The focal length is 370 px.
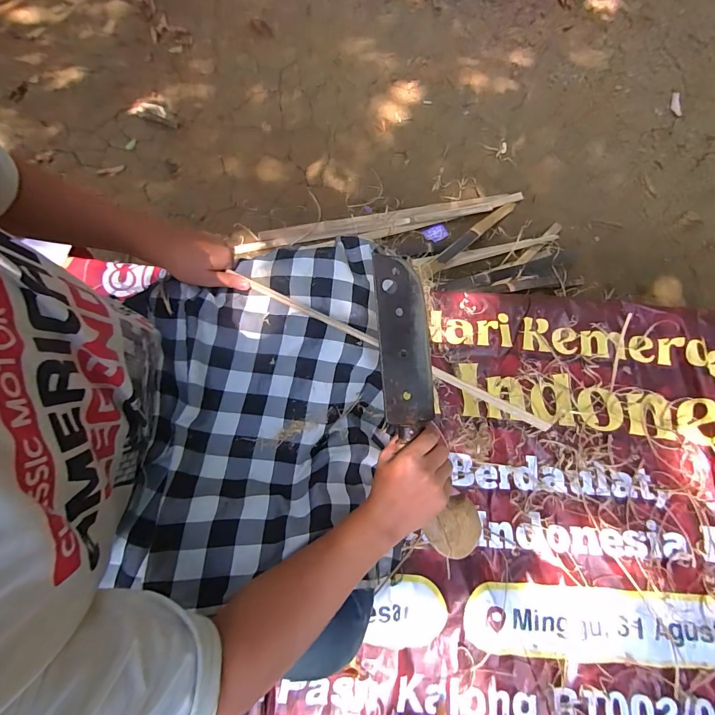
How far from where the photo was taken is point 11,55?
1.520 meters

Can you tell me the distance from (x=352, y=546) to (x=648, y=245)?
1482 millimetres

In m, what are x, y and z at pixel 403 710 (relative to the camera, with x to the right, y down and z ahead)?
(0.067, 0.520, 0.539)

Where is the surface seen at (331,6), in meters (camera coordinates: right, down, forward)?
(-0.112, -1.507, 1.573)

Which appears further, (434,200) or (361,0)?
(361,0)

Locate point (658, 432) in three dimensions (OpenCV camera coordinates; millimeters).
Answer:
(543, 136, 662)

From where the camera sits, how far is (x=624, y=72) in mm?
1443

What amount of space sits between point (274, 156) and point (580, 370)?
50.60 inches

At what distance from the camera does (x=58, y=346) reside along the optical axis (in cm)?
28.0

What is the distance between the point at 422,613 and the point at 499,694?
166 mm

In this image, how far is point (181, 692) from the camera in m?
0.270

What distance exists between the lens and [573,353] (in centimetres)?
71.4

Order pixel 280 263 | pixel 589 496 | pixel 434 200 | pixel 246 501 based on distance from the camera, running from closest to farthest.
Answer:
1. pixel 246 501
2. pixel 280 263
3. pixel 589 496
4. pixel 434 200

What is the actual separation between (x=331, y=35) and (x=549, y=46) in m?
0.889

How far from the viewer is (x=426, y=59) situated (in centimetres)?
148.3

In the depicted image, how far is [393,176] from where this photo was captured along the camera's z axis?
134.4cm

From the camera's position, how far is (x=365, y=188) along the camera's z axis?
4.331 ft

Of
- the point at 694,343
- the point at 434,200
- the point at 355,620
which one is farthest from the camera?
the point at 434,200

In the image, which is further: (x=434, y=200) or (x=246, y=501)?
(x=434, y=200)

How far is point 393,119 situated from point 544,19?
0.806 meters

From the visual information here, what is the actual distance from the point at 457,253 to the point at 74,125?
1541 mm

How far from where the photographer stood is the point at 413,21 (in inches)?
59.97
